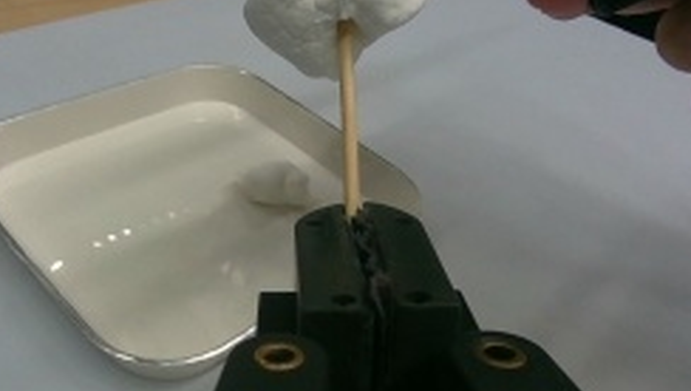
What distance is the white tray at (162, 202) from the camera at?
I'd estimate 26.0cm.

From the white tray at (162, 202), how far is the surface at (406, 389)?
The distance is about 20.1cm.

Depth reading at the surface at (38, 194)?
Approximately 24.9cm.

distance from camera to the surface at (630, 233)?
I'd estimate 30.6cm.

How far off is the surface at (355, 327) from whoever took this picture?
Roughly 7.8cm from the viewpoint.

Given 40cm, is the surface at (559, 355) nearer the camera than that?
Yes.

